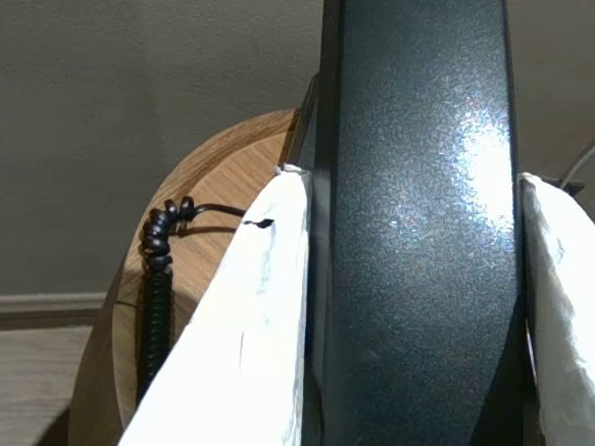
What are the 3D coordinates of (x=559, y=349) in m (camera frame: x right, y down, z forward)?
(0.031, 0.015, 0.076)

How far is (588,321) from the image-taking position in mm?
74

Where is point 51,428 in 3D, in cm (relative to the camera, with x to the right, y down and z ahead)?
(-31.5, 26.5, 88.3)

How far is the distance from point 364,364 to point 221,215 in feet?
1.138

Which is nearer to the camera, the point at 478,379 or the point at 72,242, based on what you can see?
the point at 478,379

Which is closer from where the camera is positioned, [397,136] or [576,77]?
[397,136]

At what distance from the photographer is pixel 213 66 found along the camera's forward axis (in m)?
0.598

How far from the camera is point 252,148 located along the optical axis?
47.5 cm

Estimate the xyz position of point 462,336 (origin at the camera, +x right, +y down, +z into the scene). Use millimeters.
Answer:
(23, 15, 89)

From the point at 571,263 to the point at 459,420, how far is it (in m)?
0.025

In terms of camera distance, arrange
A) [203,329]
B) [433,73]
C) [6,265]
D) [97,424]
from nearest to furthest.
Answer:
[203,329], [433,73], [97,424], [6,265]

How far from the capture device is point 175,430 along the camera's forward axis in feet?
0.220

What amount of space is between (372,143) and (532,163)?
849mm

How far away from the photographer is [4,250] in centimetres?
78.4

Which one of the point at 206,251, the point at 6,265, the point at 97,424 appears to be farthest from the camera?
the point at 6,265

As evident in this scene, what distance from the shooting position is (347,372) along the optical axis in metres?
0.087

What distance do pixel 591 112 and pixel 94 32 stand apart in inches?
23.32

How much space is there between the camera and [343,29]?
0.105 m

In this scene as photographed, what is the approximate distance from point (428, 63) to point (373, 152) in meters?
0.018

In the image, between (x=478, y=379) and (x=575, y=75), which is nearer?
(x=478, y=379)

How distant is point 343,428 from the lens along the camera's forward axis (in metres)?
0.085

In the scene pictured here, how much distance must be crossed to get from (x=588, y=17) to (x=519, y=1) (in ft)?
0.302

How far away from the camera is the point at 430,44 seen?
0.104 m
